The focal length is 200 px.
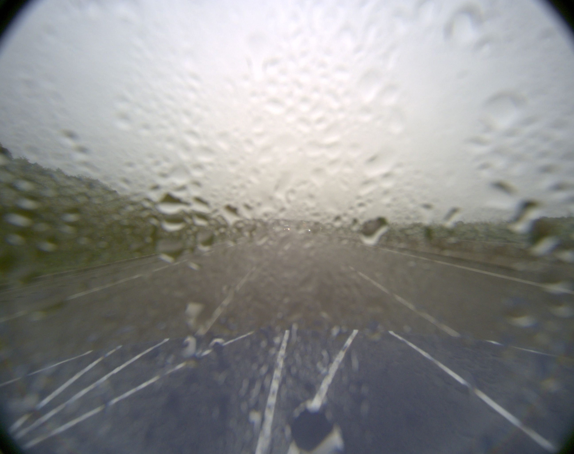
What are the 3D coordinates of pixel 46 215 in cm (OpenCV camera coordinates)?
(-1508, -84, 1260)

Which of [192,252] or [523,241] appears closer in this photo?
[523,241]

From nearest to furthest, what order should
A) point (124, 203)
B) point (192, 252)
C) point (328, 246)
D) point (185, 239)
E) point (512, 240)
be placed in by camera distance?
point (512, 240)
point (192, 252)
point (328, 246)
point (185, 239)
point (124, 203)

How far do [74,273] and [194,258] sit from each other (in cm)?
478

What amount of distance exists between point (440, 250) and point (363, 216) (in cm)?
884

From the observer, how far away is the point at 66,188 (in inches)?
910

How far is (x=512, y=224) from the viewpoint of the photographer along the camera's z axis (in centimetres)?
744

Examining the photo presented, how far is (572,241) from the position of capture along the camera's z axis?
18.7 feet

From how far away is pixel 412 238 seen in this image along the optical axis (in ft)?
42.1

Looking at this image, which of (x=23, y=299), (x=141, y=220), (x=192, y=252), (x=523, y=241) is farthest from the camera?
(x=141, y=220)

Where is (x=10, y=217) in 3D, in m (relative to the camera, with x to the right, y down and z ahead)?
(-14.83, -0.64, 10.78)

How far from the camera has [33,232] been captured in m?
10.7

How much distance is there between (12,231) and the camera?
9999 millimetres

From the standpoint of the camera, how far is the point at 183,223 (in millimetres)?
27835

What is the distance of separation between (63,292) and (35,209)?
11823mm

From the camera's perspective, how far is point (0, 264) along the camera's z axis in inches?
326

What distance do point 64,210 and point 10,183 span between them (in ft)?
37.4

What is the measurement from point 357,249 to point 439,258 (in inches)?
207

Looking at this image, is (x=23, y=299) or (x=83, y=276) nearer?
(x=23, y=299)

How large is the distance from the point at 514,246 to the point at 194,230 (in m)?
30.0

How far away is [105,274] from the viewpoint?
7923 millimetres

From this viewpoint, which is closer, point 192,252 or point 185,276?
point 185,276

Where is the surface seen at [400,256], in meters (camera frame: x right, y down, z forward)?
(5.94, 1.41, 10.65)
